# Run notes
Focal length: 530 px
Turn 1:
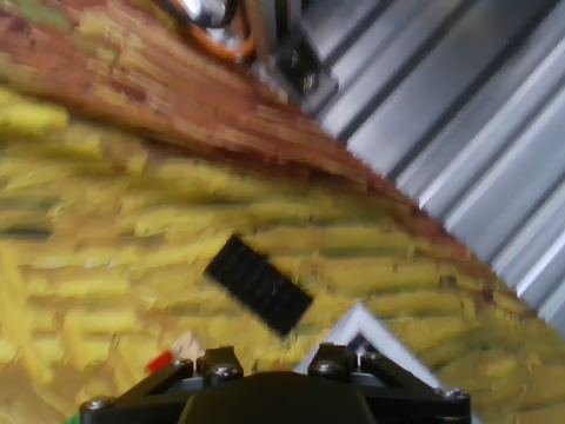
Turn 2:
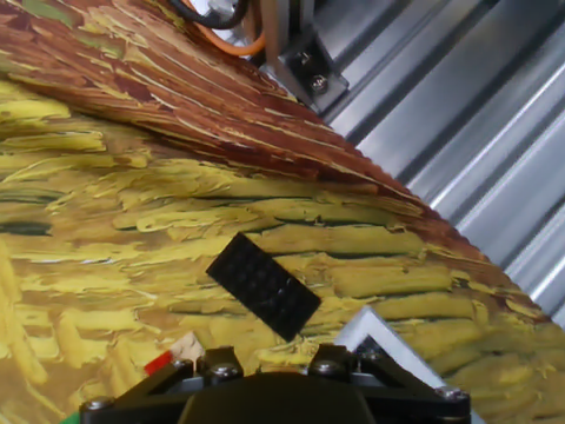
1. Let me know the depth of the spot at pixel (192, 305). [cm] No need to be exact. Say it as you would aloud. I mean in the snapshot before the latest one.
thirty-three centimetres
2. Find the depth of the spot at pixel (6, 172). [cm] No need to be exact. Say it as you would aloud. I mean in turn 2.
thirty-two centimetres
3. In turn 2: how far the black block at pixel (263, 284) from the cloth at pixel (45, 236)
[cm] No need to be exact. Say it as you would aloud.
thirteen centimetres
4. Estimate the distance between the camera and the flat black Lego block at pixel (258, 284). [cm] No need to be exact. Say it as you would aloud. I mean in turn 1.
thirty-three centimetres
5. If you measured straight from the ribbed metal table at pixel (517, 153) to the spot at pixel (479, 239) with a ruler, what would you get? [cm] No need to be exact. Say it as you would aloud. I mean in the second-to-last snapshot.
six centimetres
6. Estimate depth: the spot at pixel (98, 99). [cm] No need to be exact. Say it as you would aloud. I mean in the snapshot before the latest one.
thirty-four centimetres
